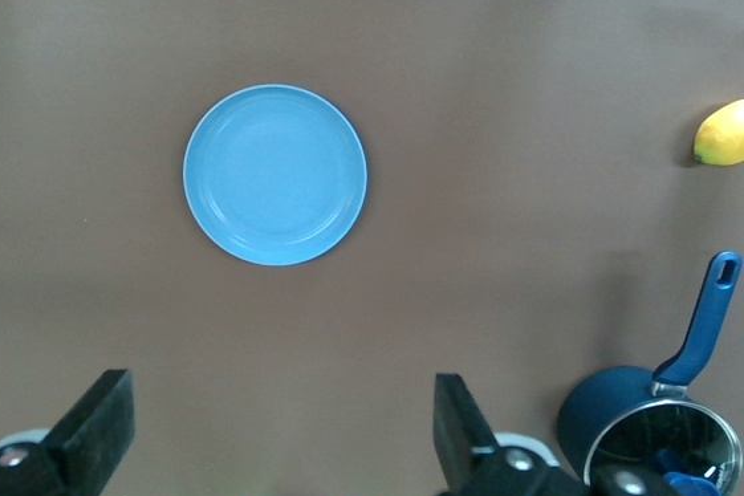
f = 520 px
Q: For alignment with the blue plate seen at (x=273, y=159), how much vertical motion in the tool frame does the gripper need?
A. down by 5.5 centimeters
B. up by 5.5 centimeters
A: B.
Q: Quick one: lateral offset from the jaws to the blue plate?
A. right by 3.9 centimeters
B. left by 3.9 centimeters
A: B.
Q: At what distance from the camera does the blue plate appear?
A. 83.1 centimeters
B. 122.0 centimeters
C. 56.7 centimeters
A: C.
